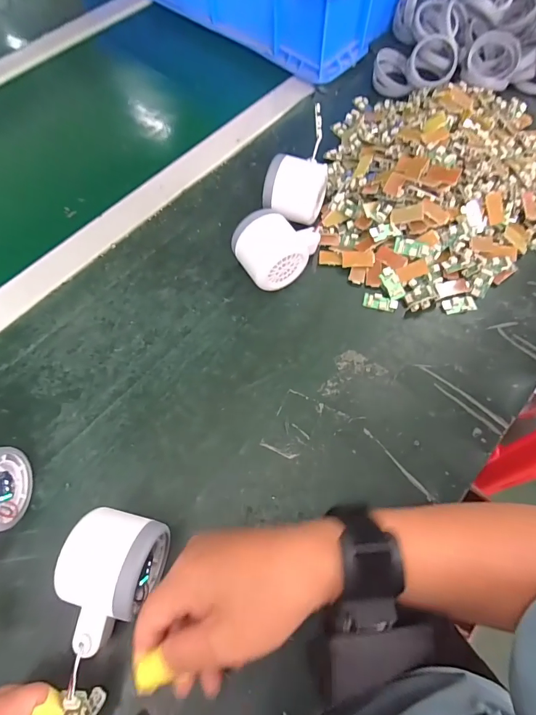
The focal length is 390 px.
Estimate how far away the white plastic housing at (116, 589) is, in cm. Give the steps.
Endpoints: (163, 523), (75, 654)
Actual span ≈ 10.6 cm
Span in the image = √((163 - 75)² + (654 - 523)²) = 158 px
Distance from the camera = focal length · actual span / span in the image = 390 · 10.6 / 158 = 26.2 cm
